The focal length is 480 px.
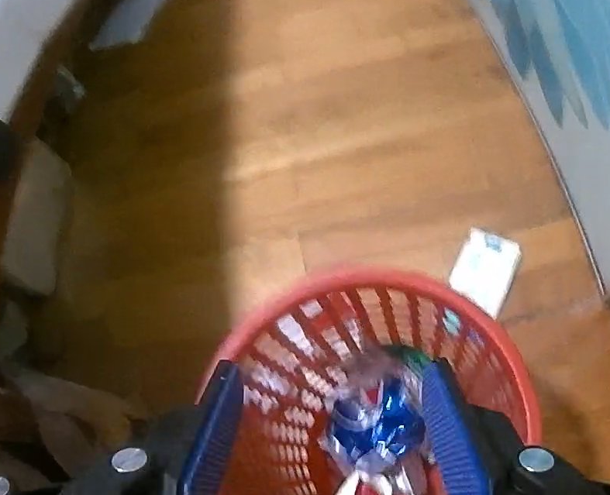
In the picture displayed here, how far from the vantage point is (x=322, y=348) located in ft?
1.516

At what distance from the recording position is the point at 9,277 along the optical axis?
0.676 meters

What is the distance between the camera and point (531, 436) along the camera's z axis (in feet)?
0.922

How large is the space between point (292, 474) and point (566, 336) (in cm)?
37.6

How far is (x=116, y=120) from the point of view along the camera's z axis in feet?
3.147

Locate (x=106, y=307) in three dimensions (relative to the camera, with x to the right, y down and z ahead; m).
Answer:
(-0.336, 0.101, 0.751)

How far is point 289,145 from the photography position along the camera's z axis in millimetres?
785

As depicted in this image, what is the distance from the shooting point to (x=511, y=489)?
0.226ft

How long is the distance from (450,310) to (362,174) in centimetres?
40.1

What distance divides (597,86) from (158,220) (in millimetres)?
692

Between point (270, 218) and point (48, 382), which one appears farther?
point (270, 218)

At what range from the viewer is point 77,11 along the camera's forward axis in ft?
2.005

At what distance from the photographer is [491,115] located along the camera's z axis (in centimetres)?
70.3

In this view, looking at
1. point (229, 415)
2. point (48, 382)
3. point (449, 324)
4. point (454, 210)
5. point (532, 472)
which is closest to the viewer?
point (532, 472)

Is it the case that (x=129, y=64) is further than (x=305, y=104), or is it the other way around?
(x=129, y=64)

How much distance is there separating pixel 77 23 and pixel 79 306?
1.559ft

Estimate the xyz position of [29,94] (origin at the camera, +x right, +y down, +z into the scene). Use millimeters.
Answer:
(-346, -190, 501)

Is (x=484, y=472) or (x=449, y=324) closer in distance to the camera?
(x=484, y=472)

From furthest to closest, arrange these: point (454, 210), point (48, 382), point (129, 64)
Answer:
point (129, 64)
point (454, 210)
point (48, 382)

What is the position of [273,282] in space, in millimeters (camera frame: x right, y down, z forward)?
(-46, 50, 684)

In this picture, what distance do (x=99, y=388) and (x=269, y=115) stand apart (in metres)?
0.551

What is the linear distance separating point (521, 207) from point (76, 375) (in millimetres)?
747

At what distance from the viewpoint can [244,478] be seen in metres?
0.399
